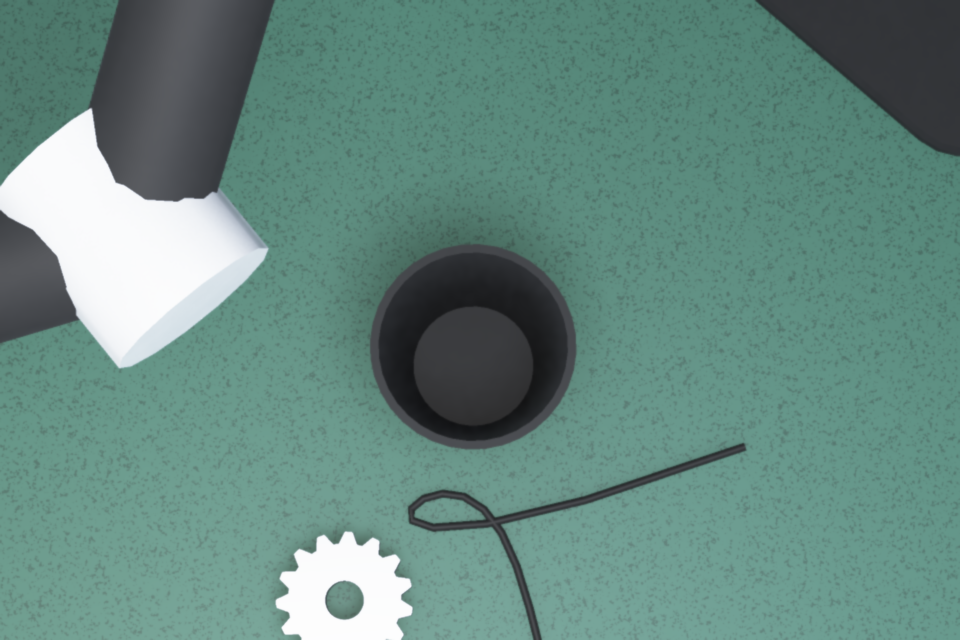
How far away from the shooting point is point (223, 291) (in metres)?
0.89

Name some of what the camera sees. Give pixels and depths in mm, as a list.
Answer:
- cup (473,346): 1128 mm

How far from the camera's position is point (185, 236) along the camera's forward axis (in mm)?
860

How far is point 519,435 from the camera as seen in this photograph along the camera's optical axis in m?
1.05

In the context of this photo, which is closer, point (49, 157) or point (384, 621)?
point (49, 157)

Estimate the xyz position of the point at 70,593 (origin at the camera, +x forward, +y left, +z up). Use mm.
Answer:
(1122, 151, -101)

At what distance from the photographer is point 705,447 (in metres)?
1.13

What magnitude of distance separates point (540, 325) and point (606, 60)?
4.45 inches

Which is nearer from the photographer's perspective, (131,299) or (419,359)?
(131,299)

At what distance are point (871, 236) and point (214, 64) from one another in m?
0.36

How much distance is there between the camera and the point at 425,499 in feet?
3.68

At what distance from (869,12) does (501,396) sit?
0.652 feet

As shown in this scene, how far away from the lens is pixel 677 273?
1.14 m

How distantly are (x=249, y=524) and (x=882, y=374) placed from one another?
9.51 inches

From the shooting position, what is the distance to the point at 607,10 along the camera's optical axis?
3.760 feet

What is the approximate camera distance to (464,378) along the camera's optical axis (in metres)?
1.13

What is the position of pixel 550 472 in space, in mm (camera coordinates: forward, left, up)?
(1127, -26, -57)
